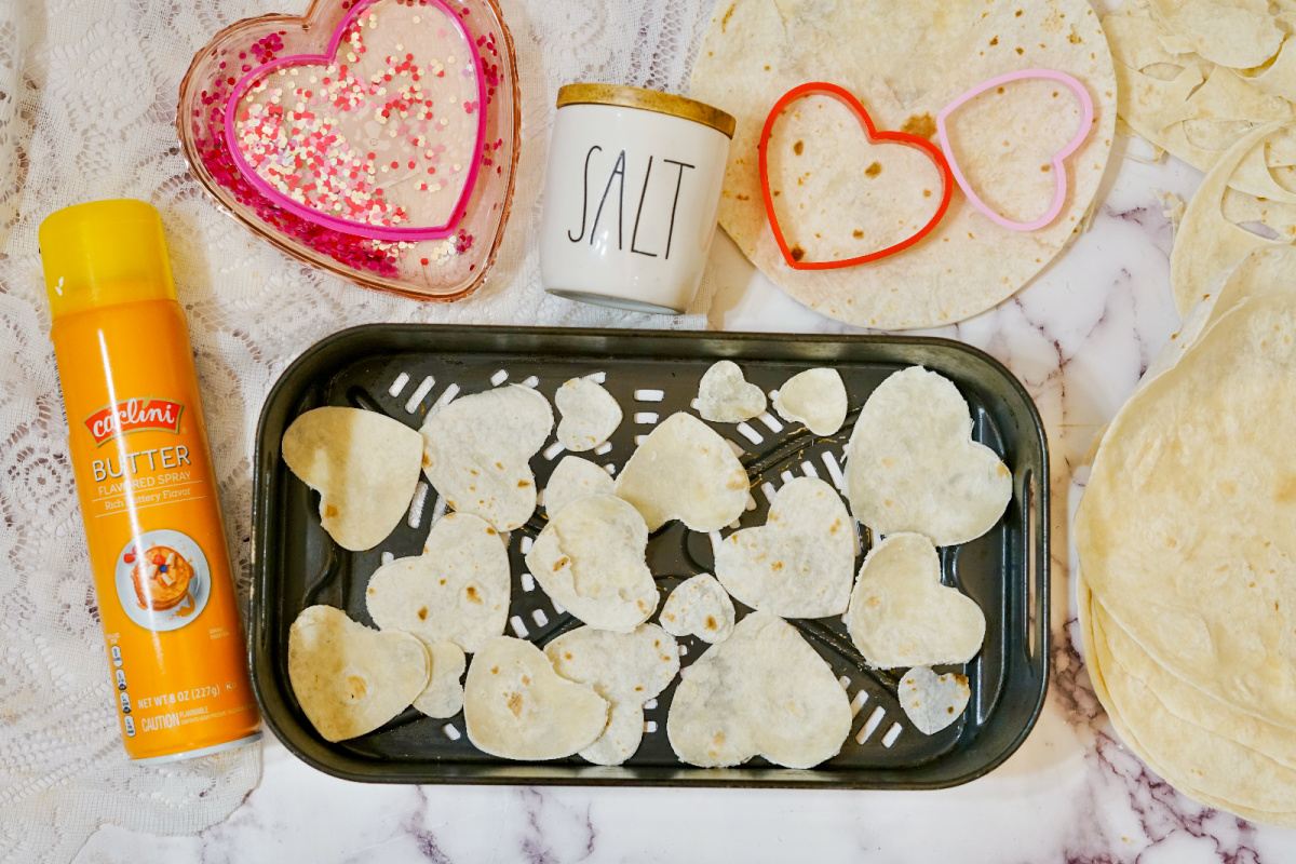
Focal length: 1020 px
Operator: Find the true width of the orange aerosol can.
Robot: 5.3 cm
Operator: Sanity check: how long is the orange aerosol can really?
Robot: 22.0 cm
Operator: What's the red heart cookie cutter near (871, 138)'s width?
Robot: 8.4 cm
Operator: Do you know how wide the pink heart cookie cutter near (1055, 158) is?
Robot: 6.9 cm
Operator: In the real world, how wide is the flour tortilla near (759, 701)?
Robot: 7.3 cm
